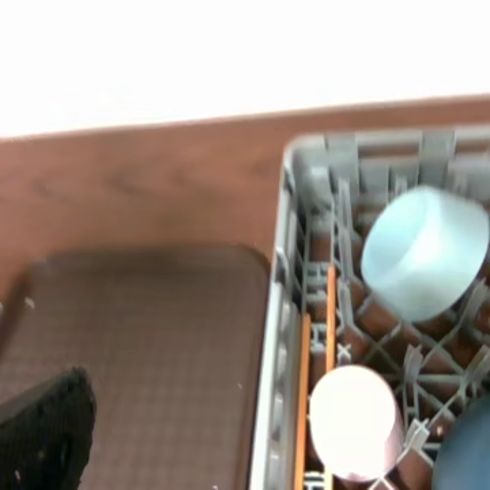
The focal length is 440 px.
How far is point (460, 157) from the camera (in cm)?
44.1
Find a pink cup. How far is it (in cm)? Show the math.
Location: (357, 434)
Edge pixels: (310, 429), (400, 418)
Size in the image = √((400 - 310)² + (429 - 418)²) = 91 px
Physical size ≈ 6.0 cm
Distance = focal length · physical size / size in the image = 440 · 6.0 / 91 = 29.0 cm
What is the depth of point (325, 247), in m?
0.482
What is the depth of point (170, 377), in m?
0.428
